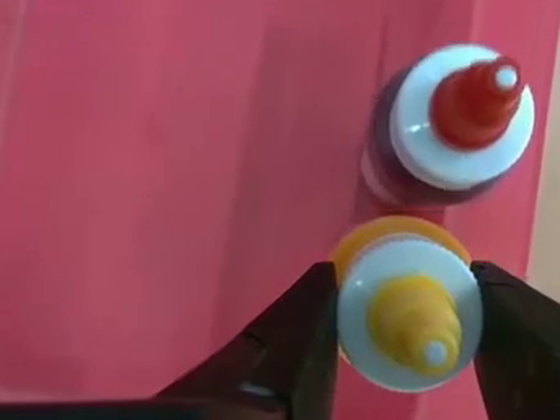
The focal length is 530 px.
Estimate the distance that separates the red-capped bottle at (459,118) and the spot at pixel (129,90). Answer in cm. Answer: 14.6 centimetres
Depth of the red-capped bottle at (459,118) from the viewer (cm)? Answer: 9.0 centimetres
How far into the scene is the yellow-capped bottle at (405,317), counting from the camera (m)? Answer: 0.084 metres
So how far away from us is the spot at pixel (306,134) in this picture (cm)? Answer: 19.8 centimetres
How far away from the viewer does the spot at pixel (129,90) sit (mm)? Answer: 206 millimetres
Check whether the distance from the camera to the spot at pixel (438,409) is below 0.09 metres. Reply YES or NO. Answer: NO
